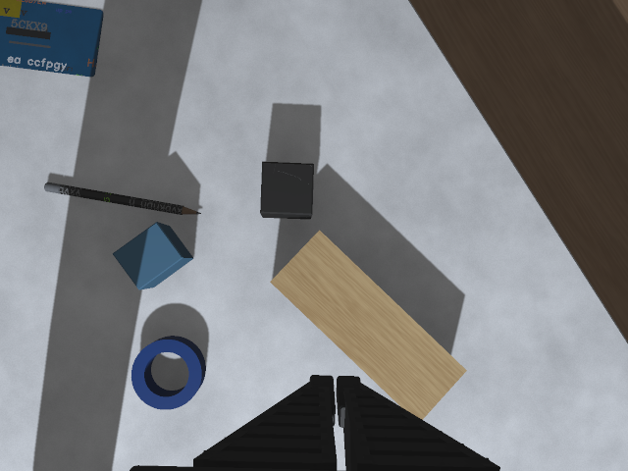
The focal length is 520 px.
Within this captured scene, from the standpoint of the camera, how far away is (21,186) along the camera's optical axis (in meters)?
0.397

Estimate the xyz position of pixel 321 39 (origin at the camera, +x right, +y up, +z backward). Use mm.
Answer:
(6, 156, -414)

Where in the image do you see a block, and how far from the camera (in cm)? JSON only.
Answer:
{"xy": [368, 326], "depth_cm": 36.5}

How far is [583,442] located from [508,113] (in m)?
0.787

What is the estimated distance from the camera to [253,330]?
15.71 inches

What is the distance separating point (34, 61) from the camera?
402 mm

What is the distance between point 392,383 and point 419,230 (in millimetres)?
121

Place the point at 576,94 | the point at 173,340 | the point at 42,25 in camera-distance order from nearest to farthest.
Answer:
the point at 173,340 → the point at 42,25 → the point at 576,94

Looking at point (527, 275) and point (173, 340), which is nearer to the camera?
point (173, 340)

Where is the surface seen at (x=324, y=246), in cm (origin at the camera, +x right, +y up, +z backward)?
(0.7, -0.8, -36.6)

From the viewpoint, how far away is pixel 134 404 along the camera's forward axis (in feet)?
1.286

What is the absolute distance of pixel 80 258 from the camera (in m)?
0.396

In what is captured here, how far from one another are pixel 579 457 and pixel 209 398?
29.2cm

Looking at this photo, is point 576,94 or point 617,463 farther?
point 576,94

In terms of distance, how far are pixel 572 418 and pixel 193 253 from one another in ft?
1.059

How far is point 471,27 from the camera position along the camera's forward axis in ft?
3.475

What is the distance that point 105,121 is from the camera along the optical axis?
1.320 ft

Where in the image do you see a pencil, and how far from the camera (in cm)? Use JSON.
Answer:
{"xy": [118, 198], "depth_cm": 39.3}

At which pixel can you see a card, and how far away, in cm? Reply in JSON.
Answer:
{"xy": [49, 36], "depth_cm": 40.3}

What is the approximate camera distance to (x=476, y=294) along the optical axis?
1.342 feet
